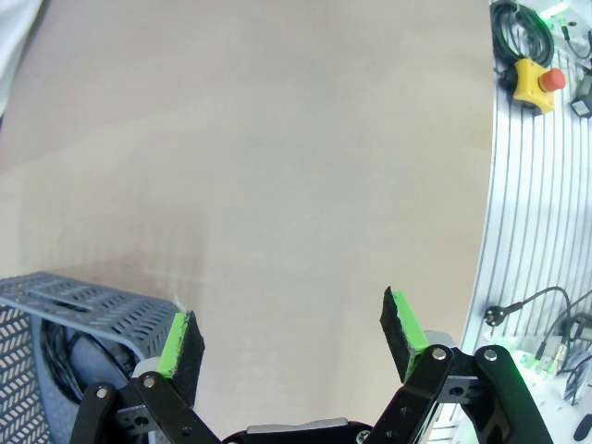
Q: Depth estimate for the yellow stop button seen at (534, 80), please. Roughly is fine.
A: 42 cm
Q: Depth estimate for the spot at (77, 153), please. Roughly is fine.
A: 30 cm
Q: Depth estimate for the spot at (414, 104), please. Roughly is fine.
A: 32 cm
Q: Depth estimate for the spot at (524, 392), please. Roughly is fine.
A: 7 cm
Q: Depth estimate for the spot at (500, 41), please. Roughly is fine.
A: 45 cm
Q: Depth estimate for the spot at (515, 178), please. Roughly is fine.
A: 49 cm
